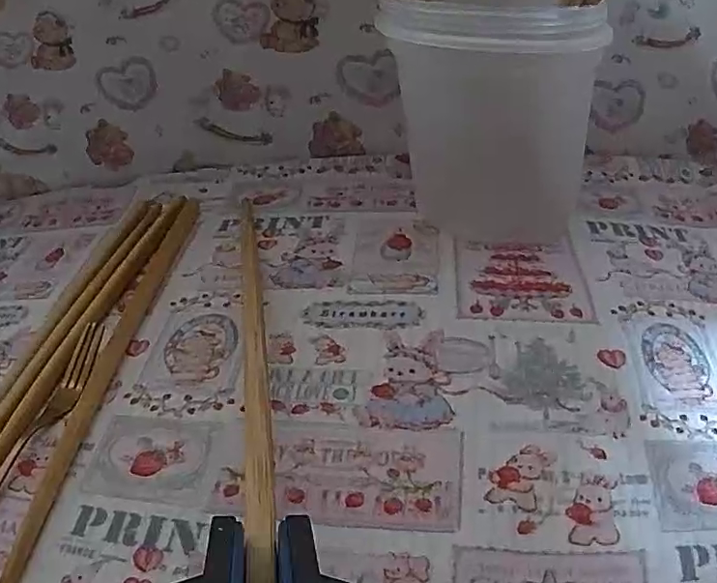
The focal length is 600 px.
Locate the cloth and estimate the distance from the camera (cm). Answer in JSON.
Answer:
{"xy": [694, 404], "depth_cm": 17.5}

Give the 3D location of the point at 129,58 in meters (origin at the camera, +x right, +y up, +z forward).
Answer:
(-0.117, 0.129, 0.285)

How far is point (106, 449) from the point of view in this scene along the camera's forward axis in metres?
0.176

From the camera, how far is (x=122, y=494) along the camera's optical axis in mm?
162

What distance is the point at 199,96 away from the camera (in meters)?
0.301

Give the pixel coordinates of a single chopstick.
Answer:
(254,385)

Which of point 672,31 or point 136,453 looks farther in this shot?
point 672,31

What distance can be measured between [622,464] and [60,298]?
9.39 inches

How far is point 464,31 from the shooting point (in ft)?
0.632

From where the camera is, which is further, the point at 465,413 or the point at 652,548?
the point at 465,413

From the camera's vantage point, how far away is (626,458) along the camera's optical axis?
0.529 ft

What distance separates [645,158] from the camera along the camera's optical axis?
30.6cm

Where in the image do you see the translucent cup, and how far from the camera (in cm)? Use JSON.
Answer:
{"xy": [491, 114], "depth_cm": 21.4}

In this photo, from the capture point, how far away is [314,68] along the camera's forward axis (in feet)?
0.958

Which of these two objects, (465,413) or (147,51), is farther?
(147,51)

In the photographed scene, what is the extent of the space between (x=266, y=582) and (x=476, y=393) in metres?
0.097

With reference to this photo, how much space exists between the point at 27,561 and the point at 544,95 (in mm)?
235

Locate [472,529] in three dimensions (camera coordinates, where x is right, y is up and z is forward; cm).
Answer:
(3.2, -6.2, 14.7)

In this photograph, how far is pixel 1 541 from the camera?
147mm
